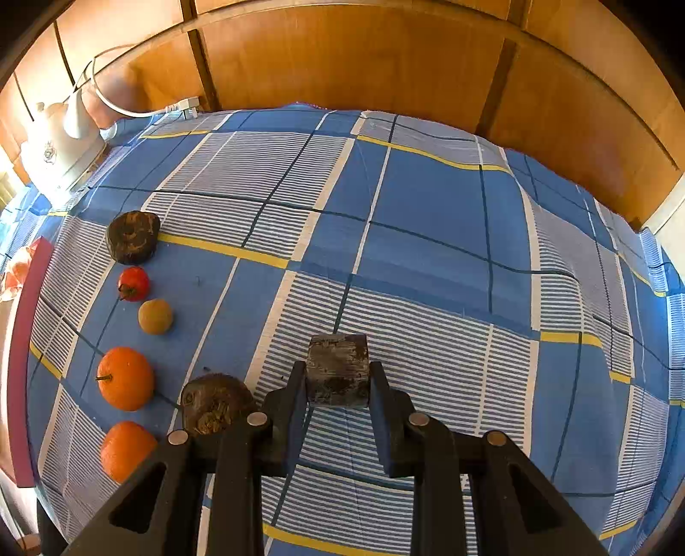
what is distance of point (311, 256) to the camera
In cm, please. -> Approximately 16.9 centimeters.
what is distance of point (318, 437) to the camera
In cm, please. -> Approximately 12.4 centimeters.
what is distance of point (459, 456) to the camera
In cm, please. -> Approximately 6.3 centimeters.
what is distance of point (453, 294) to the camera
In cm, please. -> Approximately 15.7 centimeters.
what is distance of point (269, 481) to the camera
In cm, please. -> Approximately 11.3 centimeters.
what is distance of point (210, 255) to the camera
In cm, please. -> Approximately 17.1 centimeters.
